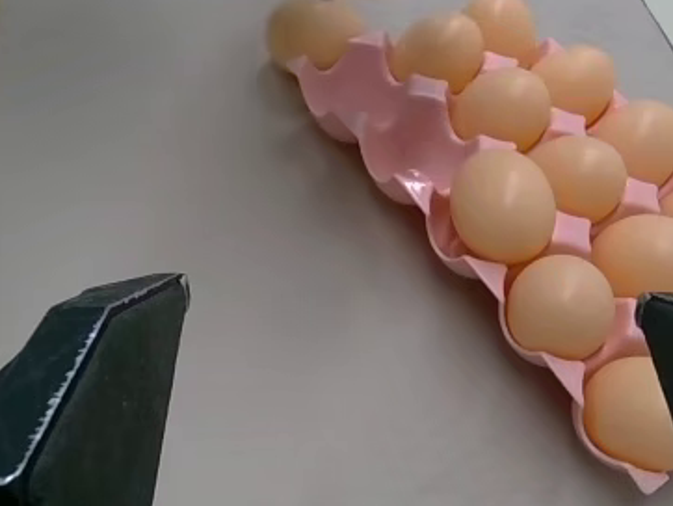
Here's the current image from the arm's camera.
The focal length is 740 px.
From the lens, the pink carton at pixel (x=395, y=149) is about 0.322 metres away.
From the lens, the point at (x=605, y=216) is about 0.297 metres away.
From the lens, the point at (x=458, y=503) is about 0.245 metres away.
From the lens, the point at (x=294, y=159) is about 0.329 metres away.
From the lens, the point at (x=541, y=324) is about 0.253 metres away.
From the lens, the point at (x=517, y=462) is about 0.258 metres away.
